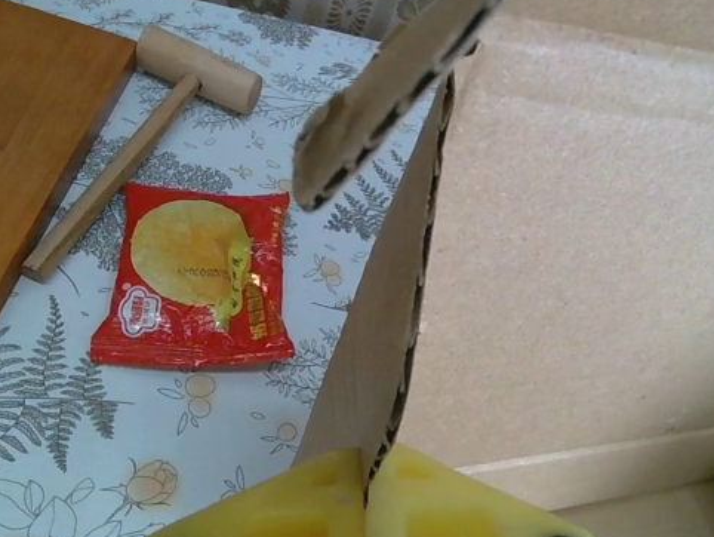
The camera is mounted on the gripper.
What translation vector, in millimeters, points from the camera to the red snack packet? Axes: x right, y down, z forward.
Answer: (-72, 11, 263)
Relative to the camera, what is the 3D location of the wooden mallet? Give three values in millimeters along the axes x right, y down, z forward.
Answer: (-111, -123, 339)
